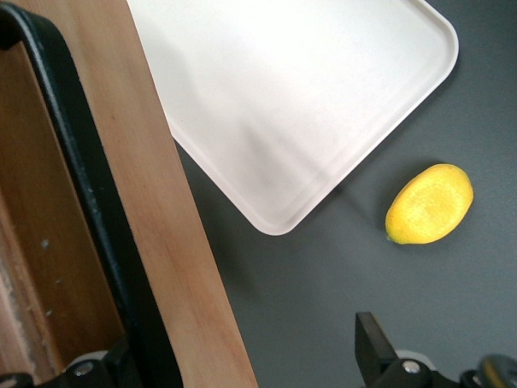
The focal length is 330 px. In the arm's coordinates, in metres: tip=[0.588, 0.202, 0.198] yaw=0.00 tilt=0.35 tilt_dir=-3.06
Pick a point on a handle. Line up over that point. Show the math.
Handle: at (52, 63)
Spot straight below the gripper: (337, 223)
Offset right in the picture ≈ -0.047 m
Offset up in the picture ≈ 0.108 m
Picture right, in the arm's axes = (cos(yaw), sin(yaw)) = (cos(0.00), sin(0.00)) = (1.000, 0.000)
Picture up, in the arm's axes = (-sin(yaw), cos(yaw)) = (0.000, 1.000)
Move = offset right × picture right + offset up × picture up = -0.047 × (1.000, 0.000) + 0.108 × (0.000, 1.000) = (-0.047, 0.108) m
New position = tip + move = (0.588, 0.202) + (-0.047, 0.108) = (0.541, 0.310) m
Length of the move = √((-0.047)² + 0.108²) = 0.118 m
Lined up already (within 0.02 m)? 0.118 ≥ 0.02, so no
